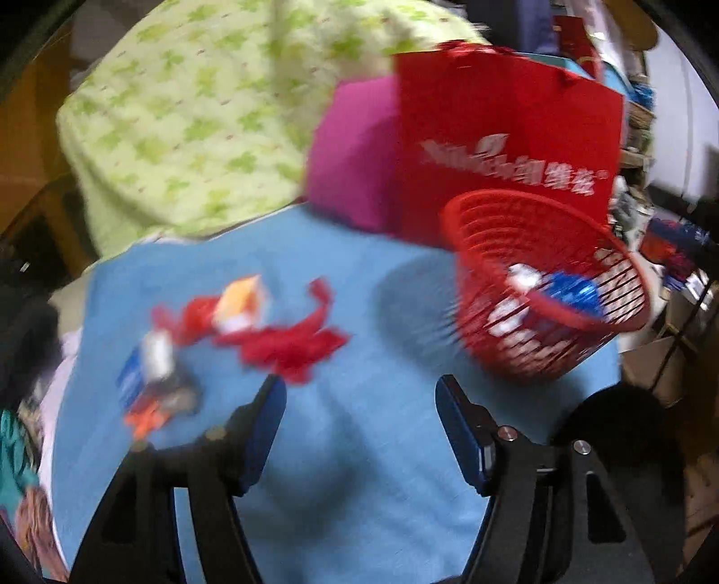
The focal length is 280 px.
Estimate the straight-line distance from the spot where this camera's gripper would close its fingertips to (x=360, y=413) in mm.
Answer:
137

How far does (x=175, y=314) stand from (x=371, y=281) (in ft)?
1.18

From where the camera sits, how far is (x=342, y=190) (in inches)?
19.59

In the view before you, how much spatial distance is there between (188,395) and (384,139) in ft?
1.59

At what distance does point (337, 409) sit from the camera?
257mm

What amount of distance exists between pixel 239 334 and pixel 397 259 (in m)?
0.27

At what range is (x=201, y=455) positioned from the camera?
62 millimetres

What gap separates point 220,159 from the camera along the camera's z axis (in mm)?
764

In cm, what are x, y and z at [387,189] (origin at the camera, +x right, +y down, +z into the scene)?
(5.0, -20.5, 44.8)

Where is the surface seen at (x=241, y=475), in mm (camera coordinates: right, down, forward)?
(-32, 46, 61)

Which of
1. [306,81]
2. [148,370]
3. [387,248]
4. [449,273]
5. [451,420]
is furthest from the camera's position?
[306,81]

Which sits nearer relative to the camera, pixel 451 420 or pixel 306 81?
pixel 451 420

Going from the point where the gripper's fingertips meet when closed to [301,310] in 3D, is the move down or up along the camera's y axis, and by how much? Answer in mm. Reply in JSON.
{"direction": "up", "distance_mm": 31}

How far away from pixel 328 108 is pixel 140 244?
59.9 centimetres

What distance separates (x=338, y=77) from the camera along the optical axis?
1.886ft

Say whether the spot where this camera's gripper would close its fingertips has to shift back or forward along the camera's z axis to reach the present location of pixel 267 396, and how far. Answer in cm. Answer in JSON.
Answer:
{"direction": "back", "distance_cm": 3.4}

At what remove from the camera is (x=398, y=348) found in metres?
0.30

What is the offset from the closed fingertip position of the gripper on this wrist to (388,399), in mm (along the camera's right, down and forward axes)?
(30, 55, 128)

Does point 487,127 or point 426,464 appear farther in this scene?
point 487,127

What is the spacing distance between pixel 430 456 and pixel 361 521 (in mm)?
84

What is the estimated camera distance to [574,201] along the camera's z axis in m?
0.26

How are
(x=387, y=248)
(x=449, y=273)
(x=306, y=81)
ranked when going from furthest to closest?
1. (x=306, y=81)
2. (x=387, y=248)
3. (x=449, y=273)

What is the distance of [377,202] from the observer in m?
0.47

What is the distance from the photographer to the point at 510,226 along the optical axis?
299mm

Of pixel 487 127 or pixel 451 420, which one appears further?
pixel 487 127

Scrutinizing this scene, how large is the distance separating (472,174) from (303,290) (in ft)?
0.96

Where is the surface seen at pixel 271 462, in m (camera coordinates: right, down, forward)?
(-0.082, 0.145, 0.220)
